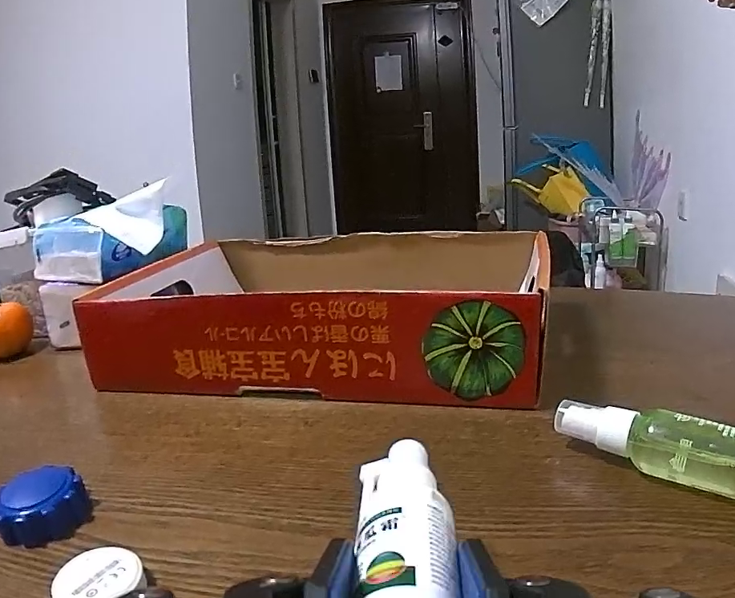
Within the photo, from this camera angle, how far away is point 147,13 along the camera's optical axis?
255.9cm

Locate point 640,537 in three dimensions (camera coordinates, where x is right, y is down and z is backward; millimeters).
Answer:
(111, 93, -209)

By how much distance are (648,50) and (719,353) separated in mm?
1997

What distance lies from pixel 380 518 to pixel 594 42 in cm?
304.1

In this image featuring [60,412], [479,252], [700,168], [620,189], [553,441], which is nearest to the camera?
[553,441]

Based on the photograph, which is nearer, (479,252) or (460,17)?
(479,252)

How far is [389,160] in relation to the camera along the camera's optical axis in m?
4.704

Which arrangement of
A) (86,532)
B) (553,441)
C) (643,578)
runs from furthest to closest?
(553,441), (86,532), (643,578)

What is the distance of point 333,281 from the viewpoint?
57.7 centimetres

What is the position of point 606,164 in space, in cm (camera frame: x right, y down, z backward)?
(116.4, -71.0, -277.1)

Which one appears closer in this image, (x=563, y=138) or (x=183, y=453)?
(x=183, y=453)

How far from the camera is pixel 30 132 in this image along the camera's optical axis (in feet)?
9.207

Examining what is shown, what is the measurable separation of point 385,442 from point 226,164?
2.989m

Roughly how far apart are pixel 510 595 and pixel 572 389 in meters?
0.280

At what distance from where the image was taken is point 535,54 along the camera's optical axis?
272.2 cm

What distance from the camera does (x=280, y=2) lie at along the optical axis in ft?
12.662

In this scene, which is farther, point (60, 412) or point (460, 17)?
point (460, 17)

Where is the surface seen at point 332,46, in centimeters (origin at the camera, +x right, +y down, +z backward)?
(-30.5, -206.0, -455.2)

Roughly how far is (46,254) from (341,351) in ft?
1.144

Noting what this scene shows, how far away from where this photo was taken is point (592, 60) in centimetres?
265.8

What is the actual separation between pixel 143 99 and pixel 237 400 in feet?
8.954

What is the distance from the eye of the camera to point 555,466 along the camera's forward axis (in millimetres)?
269

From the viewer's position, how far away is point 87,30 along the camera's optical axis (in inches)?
103.02
